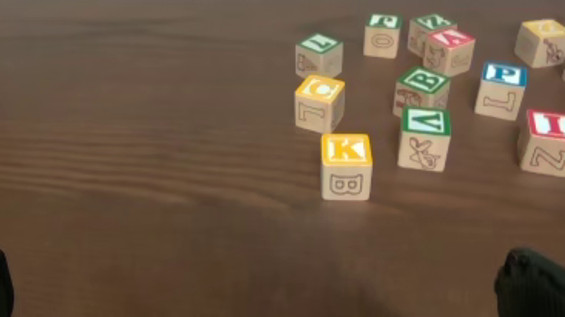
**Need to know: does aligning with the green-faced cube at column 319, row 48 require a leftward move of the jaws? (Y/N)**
N

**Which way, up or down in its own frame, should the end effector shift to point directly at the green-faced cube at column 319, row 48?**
down

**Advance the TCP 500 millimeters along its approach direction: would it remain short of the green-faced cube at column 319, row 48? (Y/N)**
N

